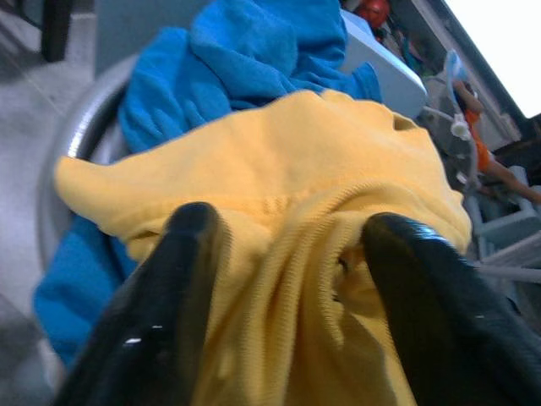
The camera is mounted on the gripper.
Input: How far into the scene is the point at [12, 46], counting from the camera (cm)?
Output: About 79.2 centimetres.
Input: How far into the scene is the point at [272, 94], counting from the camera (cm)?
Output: About 19.9 centimetres.
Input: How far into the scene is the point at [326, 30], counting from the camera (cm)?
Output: About 28.0 centimetres.
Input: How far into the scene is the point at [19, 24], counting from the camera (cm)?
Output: About 82.0 centimetres.
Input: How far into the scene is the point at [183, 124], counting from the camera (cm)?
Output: About 19.3 centimetres.
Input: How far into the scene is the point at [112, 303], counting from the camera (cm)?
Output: About 6.2 centimetres.
